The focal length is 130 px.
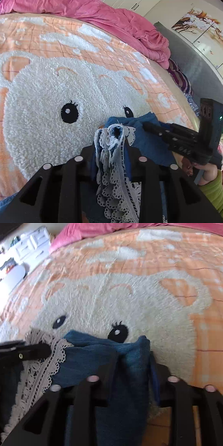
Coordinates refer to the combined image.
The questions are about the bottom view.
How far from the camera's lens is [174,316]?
137 mm

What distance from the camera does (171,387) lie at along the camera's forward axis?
0.225 feet

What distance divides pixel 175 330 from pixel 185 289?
7.4 cm

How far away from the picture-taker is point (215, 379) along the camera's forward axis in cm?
8.3

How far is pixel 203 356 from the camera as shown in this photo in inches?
3.93

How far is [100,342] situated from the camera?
0.455 feet

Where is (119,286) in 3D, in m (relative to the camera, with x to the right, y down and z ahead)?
(0.013, -0.081, 0.202)

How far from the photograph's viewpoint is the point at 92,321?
0.593 ft

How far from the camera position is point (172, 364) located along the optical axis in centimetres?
11.0

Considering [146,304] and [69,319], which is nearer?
[146,304]

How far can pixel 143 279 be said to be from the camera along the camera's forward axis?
0.631 feet

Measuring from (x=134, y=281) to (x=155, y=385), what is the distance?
175mm

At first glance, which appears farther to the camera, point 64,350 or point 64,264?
point 64,264

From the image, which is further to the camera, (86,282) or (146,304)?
(86,282)

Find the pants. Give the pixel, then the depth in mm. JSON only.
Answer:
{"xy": [99, 356], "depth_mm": 124}

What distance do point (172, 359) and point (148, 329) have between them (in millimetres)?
46

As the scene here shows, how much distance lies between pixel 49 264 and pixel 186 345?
1.938 ft

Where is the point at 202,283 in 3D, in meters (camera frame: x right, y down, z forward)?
(0.138, -0.079, 0.145)
